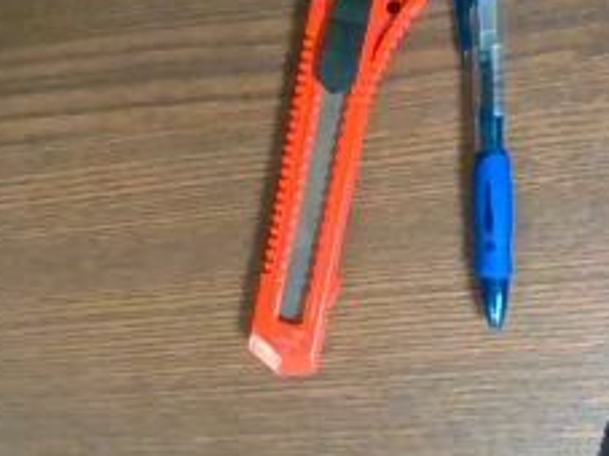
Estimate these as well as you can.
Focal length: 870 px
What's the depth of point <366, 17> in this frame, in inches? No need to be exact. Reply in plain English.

Measured from the camera, point <366, 17> is 11 in away.

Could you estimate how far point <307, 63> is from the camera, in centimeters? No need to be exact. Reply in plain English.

The estimated depth of point <307, 63> from the camera is 30 cm.

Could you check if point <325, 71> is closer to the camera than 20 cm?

no

